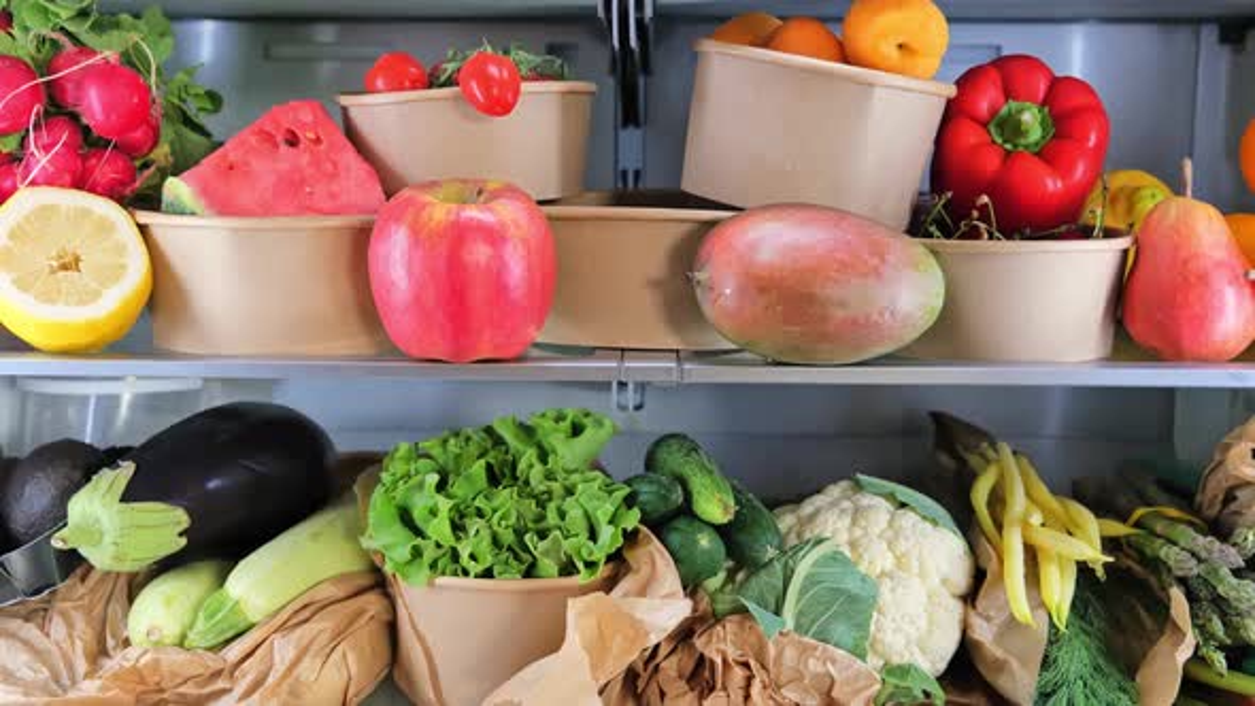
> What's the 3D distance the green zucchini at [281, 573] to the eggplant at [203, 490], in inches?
2.5 inches
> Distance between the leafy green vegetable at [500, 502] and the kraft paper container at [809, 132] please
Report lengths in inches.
9.6 inches
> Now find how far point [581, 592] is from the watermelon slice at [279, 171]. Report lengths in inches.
10.2 inches
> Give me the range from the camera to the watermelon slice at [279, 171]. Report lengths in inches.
32.5 inches
